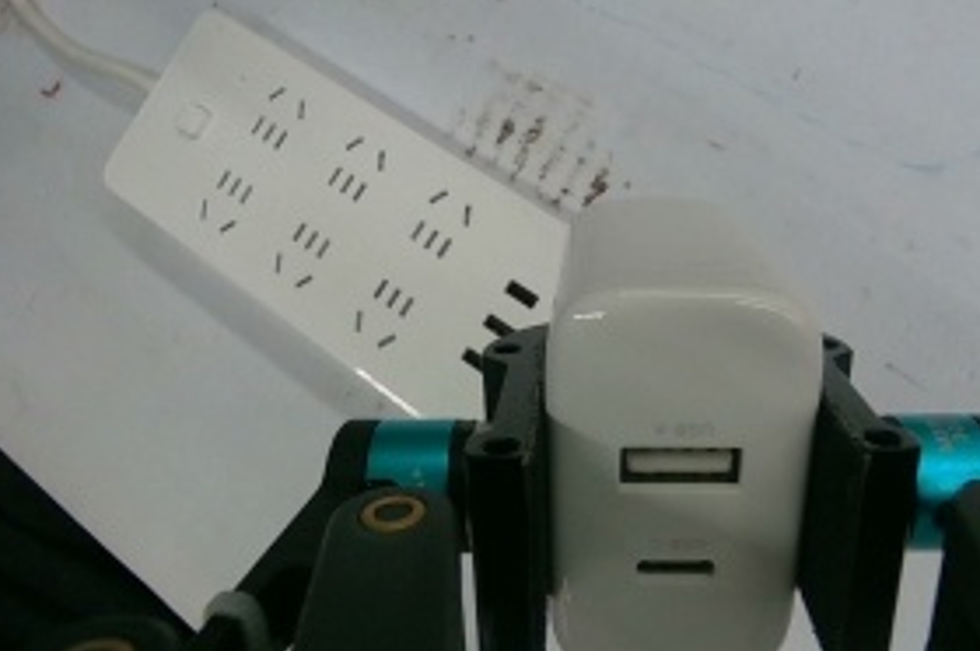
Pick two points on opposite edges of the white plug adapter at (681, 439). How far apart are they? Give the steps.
Actual size: about 3.0 cm
Edges: (551, 439), (810, 439)
Size in pixels = 810 - 551 = 259 px
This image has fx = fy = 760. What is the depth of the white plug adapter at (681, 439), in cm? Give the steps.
Distance from the camera = focal length * actual size / size in pixels = 760 * 3.0 / 259 = 8.8 cm
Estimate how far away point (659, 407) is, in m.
0.085
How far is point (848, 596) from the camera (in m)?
0.083
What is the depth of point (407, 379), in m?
0.269
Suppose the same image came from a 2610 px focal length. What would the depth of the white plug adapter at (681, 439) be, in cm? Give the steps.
Distance from the camera = focal length * actual size / size in pixels = 2610 * 3.0 / 259 = 30.2 cm
